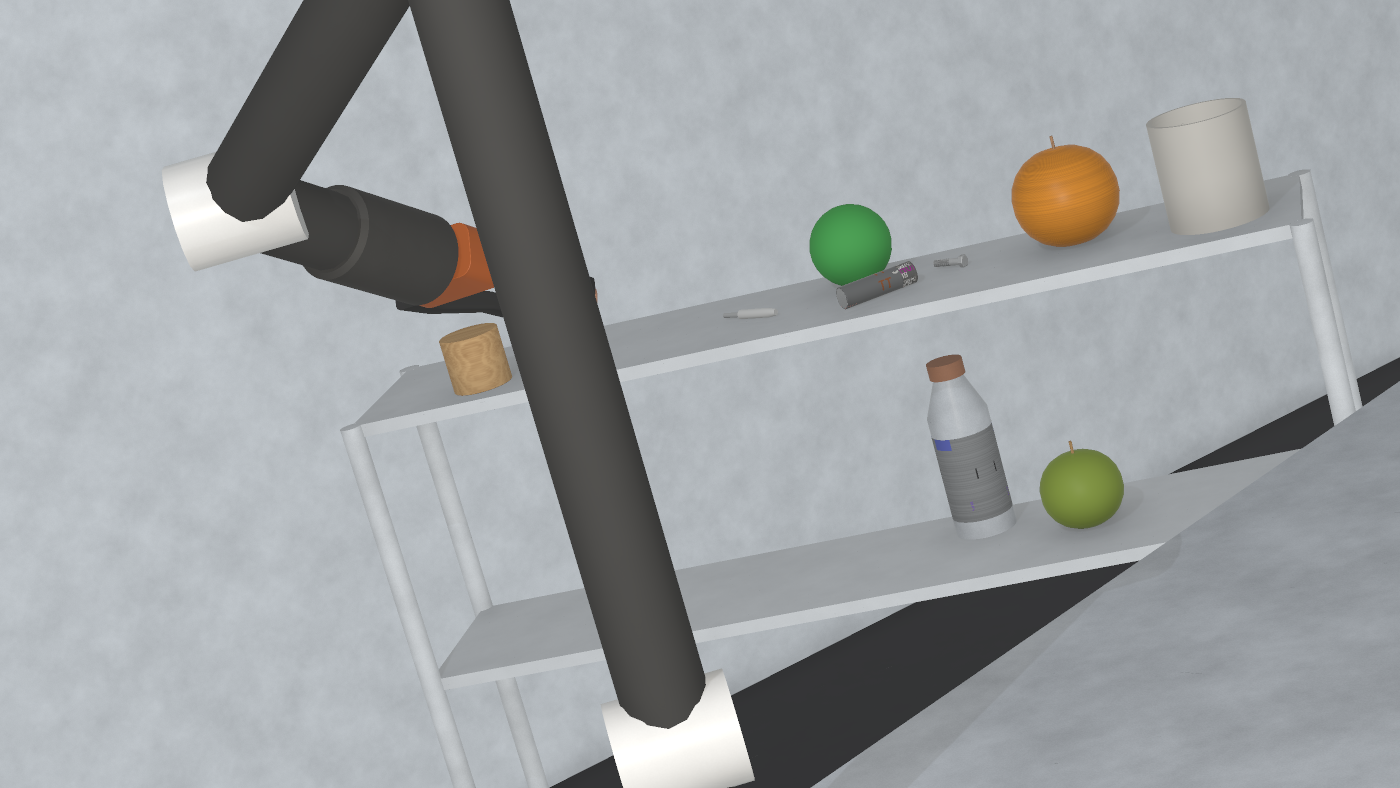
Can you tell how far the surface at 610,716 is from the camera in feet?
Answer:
4.3 ft
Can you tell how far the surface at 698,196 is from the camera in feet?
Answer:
13.0 ft
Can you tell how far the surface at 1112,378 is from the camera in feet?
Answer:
14.5 ft
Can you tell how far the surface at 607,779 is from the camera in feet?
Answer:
12.7 ft
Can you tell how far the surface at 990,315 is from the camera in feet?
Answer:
14.0 ft
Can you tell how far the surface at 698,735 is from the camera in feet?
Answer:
4.2 ft
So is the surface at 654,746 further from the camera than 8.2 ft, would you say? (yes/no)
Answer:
no
